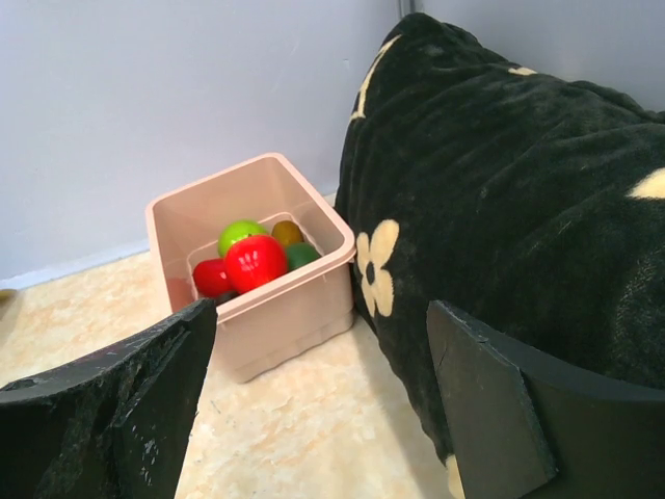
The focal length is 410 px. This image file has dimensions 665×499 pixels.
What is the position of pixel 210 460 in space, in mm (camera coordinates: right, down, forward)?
(-130, 221, 431)

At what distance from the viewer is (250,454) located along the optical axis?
1.397ft

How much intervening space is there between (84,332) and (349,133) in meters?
0.501

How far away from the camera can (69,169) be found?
2.195 feet

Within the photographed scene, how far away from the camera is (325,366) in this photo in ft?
1.600

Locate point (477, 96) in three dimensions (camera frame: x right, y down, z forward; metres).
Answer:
(0.123, -0.133, 0.343)

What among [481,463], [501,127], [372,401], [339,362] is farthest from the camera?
[339,362]

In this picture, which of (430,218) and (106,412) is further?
(430,218)

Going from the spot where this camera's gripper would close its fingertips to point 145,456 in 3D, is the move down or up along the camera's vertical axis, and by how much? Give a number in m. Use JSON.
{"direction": "down", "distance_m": 0.028}

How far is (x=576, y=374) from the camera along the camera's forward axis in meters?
0.082

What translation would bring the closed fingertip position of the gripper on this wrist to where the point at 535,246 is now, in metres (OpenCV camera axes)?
(0.111, -0.023, 0.065)

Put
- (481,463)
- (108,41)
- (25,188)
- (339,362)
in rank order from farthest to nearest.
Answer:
(25,188) → (108,41) → (339,362) → (481,463)

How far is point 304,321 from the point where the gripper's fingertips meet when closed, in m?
0.317

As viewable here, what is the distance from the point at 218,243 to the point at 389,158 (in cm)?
34.0

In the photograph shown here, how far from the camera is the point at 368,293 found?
39.0 centimetres

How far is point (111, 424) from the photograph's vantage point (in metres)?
0.079

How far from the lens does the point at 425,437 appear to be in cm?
40.3

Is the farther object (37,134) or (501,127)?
(37,134)

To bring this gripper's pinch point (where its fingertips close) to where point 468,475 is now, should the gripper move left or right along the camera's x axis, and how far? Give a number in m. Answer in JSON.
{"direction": "right", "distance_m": 0.040}

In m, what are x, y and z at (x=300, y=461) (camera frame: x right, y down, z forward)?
(-0.032, 0.211, 0.410)

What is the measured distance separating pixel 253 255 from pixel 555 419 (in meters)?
0.442

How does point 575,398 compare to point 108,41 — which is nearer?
point 575,398

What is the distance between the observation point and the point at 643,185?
0.640 feet

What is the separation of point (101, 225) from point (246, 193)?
0.312 m

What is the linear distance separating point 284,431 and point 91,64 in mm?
575

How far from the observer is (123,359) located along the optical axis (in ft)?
0.292

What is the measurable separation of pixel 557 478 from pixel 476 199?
21.6cm
